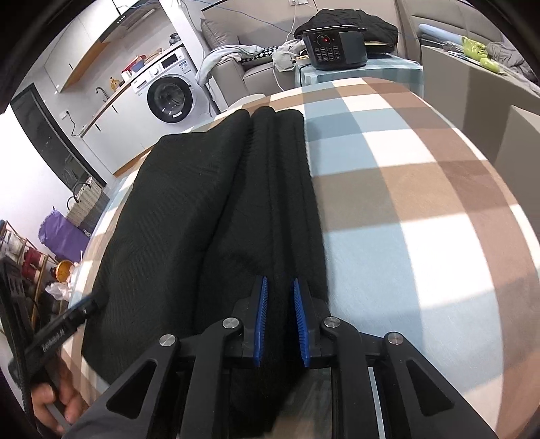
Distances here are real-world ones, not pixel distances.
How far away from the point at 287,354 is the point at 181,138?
333 millimetres

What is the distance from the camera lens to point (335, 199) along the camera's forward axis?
0.507ft

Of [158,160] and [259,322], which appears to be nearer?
[259,322]

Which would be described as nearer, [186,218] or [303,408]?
[303,408]

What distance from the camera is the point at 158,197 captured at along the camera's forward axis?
0.703 feet

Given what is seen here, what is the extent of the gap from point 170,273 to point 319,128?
217 millimetres

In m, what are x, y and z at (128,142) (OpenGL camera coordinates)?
(-1.605, 0.963, -1.634)

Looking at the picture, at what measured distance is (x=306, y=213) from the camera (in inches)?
5.84

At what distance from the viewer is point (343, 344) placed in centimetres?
6.3

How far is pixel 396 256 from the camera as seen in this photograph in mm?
113

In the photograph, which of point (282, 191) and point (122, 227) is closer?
point (282, 191)

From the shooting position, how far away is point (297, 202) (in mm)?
155

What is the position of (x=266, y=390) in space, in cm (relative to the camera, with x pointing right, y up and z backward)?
(-0.6, -8.6, -8.8)

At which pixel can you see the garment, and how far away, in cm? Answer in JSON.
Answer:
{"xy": [176, 209], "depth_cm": 18.7}

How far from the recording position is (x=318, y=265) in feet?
0.409

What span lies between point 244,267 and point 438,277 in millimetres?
126

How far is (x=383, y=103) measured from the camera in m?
0.215

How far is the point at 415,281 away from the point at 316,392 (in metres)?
0.085
